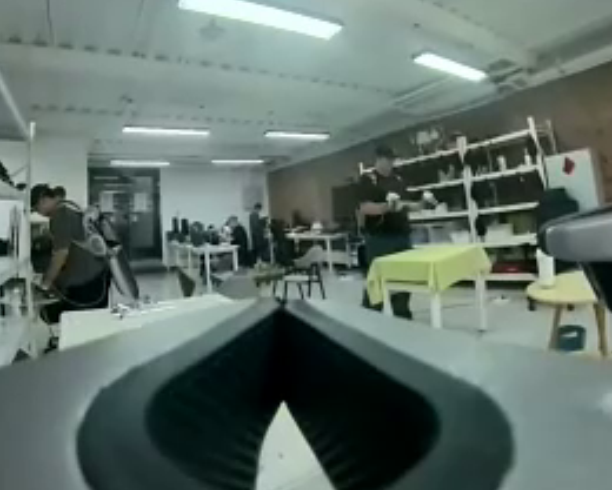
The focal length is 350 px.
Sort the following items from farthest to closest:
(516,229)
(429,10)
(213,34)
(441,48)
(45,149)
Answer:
(45,149) → (516,229) → (441,48) → (429,10) → (213,34)

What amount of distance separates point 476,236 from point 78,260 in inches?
173.09

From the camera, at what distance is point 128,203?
5510 millimetres

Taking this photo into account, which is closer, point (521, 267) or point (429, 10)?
point (429, 10)

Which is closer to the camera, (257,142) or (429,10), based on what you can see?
(429,10)

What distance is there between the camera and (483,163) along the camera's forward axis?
4.295 meters

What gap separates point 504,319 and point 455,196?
6.380 ft

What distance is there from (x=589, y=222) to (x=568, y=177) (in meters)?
4.262

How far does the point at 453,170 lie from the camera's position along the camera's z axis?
4695 mm

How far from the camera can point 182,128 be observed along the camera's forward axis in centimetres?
447.5

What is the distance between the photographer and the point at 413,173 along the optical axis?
5.271 metres

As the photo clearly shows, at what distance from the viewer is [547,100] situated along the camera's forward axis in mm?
3859

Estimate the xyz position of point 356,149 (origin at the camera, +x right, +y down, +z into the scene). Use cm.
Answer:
(84.0, -150.8, 559.3)

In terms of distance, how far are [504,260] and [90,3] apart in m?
5.438

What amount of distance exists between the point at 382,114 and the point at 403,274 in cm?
351.3

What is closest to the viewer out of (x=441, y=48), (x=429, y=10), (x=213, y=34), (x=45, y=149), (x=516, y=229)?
(x=213, y=34)

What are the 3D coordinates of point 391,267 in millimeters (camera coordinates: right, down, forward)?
(703, 198, 2997)

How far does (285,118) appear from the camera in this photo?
5.480m

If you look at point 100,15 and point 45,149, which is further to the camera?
point 45,149

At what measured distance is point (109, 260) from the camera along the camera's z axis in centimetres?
257.4

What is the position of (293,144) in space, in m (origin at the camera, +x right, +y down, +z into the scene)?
(-0.206, -1.645, 5.745)

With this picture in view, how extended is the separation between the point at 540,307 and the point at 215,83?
4298 millimetres

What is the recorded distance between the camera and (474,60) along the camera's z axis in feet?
12.314
